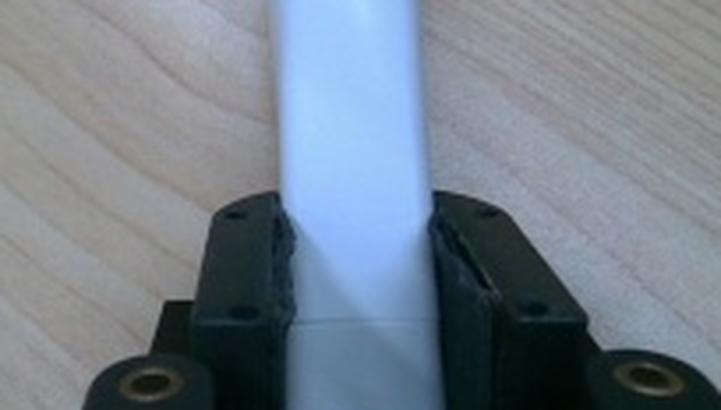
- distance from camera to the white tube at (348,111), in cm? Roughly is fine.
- Depth: 8 centimeters.
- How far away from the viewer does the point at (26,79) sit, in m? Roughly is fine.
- Maybe 0.12 meters.
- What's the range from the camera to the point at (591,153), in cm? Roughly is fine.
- Estimated at 12 centimeters.
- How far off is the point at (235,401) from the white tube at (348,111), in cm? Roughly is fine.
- Around 3 centimeters, point to point.
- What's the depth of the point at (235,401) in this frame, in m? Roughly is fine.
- Its depth is about 0.07 meters.
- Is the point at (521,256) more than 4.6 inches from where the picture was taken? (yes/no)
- No
